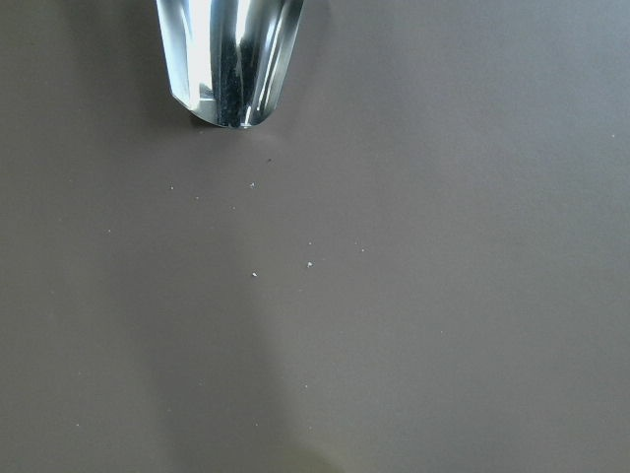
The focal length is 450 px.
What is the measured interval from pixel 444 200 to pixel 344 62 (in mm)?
116

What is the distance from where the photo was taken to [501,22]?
0.302m

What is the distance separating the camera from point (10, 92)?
0.317 metres

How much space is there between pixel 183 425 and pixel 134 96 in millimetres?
236

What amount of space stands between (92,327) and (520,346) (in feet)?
0.998

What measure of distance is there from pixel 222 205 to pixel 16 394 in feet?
0.683

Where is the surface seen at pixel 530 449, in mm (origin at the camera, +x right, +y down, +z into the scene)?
(152, 153, 323)

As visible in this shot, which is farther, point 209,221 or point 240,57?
point 209,221

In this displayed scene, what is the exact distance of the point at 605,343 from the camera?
1.037ft

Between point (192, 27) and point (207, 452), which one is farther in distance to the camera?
point (207, 452)

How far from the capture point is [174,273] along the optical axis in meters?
0.322

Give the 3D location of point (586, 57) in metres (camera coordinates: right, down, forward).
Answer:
(0.180, -0.118, 0.302)

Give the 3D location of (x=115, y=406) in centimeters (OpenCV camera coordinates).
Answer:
(-14.6, 12.5, 33.1)

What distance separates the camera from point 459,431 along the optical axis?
32.4 cm

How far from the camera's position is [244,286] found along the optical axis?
32.2cm

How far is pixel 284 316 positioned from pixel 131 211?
13.1 centimetres

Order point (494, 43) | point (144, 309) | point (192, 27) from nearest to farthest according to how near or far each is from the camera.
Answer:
point (192, 27) < point (494, 43) < point (144, 309)

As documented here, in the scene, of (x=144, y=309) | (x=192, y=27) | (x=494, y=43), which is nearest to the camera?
(x=192, y=27)

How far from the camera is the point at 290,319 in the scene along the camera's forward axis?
12.68 inches

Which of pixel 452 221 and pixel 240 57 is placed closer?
pixel 240 57

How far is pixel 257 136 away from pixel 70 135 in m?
0.131

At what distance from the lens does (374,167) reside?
312mm

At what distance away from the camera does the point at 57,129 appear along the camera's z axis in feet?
1.042
